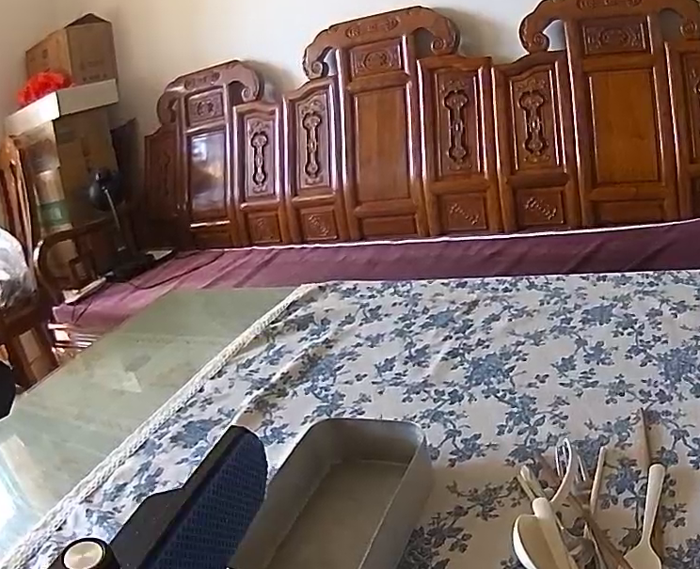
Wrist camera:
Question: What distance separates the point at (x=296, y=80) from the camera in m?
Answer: 1.86 m

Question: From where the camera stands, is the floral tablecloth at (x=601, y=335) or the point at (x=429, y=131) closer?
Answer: The floral tablecloth at (x=601, y=335)

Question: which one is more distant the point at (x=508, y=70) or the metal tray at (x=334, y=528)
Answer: The point at (x=508, y=70)

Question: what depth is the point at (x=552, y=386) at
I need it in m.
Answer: 0.61 m

